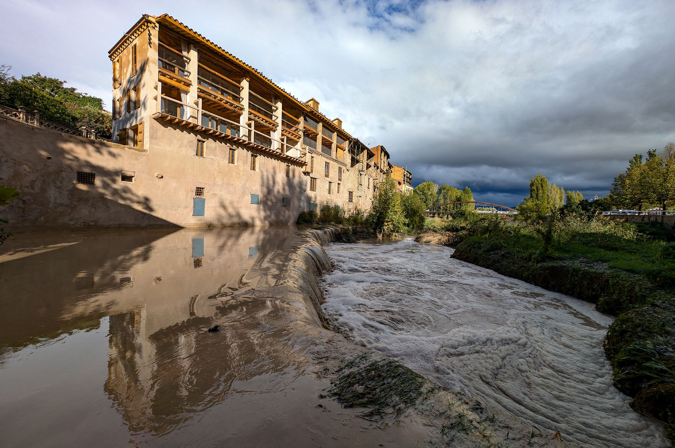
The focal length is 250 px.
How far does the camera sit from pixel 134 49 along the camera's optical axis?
1449 centimetres

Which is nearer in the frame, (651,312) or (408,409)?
(408,409)

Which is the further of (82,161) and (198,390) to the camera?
(82,161)

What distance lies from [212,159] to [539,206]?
34.8 metres

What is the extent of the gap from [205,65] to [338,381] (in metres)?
21.1

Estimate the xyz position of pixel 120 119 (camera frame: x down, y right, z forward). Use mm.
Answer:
(-6397, -13233, 15445)

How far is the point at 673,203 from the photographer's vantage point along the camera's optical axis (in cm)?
2539

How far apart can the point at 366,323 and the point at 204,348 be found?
3262 mm

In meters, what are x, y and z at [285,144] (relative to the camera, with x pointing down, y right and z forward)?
(-6.39, -4.23, 20.47)

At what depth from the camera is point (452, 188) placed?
72750 mm

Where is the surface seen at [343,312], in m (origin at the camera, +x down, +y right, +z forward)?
(1.98, 0.13, 5.64)

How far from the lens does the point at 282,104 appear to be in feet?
74.3

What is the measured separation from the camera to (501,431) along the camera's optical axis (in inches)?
75.2

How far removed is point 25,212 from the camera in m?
9.99

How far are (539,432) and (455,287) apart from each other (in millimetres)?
6720

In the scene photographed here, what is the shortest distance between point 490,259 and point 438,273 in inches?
124

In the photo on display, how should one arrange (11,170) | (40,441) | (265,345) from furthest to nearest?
1. (11,170)
2. (265,345)
3. (40,441)

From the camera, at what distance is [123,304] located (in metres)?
3.64

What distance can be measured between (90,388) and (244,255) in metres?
5.48

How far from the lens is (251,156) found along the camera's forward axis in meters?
18.5

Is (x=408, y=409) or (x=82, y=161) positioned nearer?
(x=408, y=409)

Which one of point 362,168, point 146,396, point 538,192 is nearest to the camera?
point 146,396

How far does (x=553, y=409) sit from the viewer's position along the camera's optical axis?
9.95 feet
